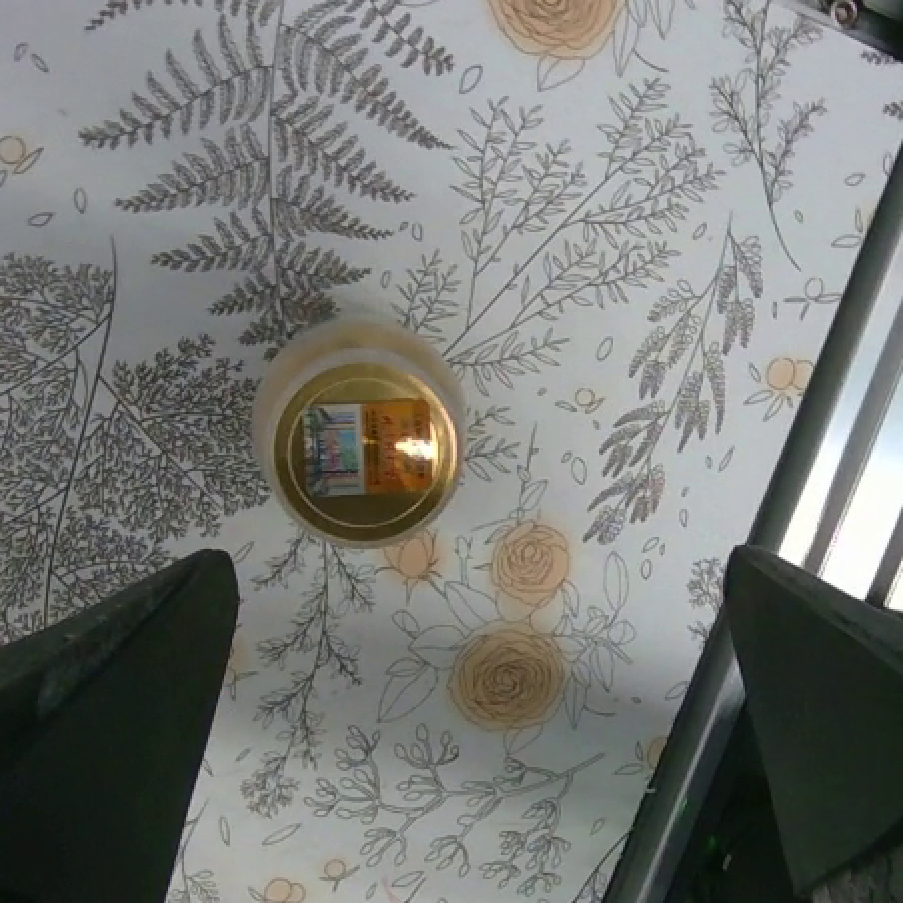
I need to move sideways to line up with the bottle, and the move is 0.023 m left.
Counting only the direction the gripper points, the bottle is ahead of the jaw tips by 0.036 m.
